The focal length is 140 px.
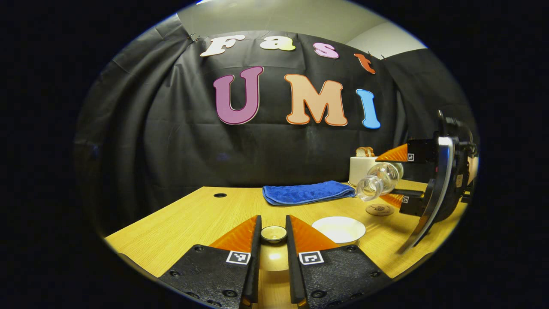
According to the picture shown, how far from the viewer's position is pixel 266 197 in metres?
0.44

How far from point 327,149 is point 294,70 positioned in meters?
0.51

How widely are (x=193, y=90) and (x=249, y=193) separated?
0.65m

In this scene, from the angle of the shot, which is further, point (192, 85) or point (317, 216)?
point (192, 85)

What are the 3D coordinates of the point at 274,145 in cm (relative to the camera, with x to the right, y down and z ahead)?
(0.6, -6.3, 61.8)

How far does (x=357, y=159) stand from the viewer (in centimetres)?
55.6

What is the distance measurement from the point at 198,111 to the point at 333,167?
29.14 inches

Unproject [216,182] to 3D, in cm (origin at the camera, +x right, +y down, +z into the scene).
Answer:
(-27.9, 14.0, 62.7)

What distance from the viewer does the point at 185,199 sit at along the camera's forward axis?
1.337 feet

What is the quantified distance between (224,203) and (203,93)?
595 millimetres

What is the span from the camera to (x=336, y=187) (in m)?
0.50

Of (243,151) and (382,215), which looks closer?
(382,215)

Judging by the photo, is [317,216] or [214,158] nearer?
[317,216]

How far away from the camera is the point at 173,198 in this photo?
576mm

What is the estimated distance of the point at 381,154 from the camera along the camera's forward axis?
2.020 ft

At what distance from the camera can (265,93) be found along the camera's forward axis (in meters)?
0.59

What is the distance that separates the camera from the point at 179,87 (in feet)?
1.72
